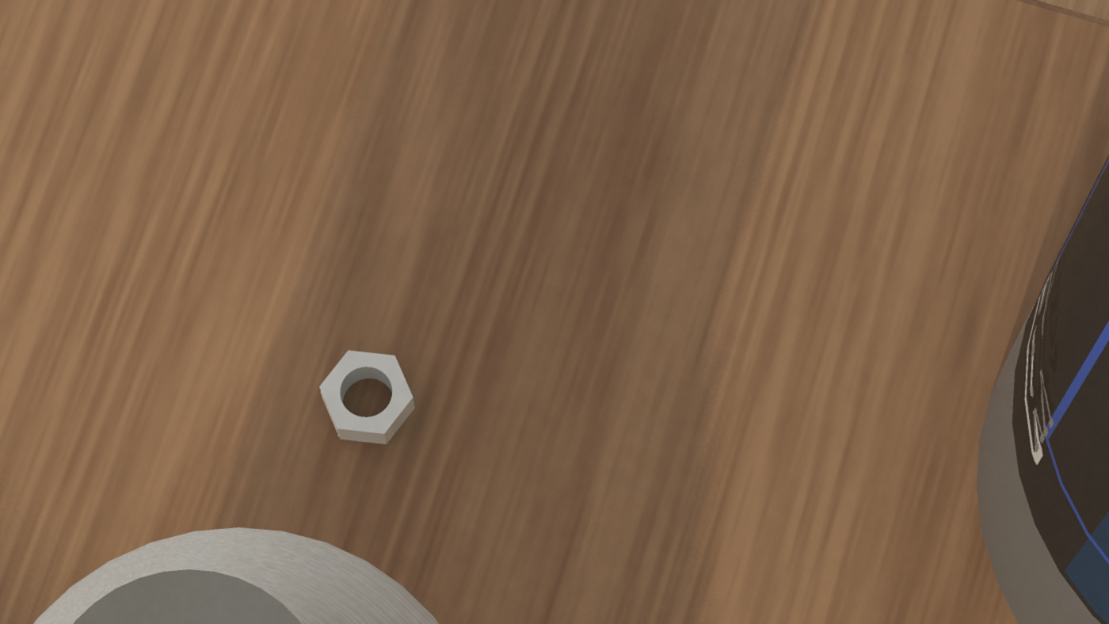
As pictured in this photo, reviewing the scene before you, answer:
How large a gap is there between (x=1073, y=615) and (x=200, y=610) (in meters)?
0.17

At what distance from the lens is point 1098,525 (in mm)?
413

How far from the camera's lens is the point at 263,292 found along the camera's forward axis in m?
0.50

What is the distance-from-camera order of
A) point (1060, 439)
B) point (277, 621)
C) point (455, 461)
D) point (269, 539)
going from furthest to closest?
point (455, 461) > point (1060, 439) > point (269, 539) > point (277, 621)

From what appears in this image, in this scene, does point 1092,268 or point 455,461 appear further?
point 455,461

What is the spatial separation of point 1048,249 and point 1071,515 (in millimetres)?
85

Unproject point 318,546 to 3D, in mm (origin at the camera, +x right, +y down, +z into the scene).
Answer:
(-28, 28, 369)

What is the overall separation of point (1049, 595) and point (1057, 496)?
0.03 metres

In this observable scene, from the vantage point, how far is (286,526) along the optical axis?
0.49m

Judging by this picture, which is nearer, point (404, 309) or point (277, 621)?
point (277, 621)

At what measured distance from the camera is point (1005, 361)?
1.615ft

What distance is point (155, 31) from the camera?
51.0 cm

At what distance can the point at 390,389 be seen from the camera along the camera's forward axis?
0.49 metres

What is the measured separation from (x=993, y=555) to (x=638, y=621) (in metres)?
0.06

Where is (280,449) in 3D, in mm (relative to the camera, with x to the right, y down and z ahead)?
(-43, 22, 489)

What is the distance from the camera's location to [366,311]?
1.628 feet

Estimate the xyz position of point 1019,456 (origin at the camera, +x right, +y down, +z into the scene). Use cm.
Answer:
(6.7, 2.1, 44.6)

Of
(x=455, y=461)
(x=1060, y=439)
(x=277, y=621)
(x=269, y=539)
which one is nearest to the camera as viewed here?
(x=277, y=621)

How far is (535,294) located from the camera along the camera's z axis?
1.630ft

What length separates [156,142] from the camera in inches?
19.86

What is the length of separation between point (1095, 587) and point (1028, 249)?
0.08m

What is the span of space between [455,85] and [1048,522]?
0.13 m
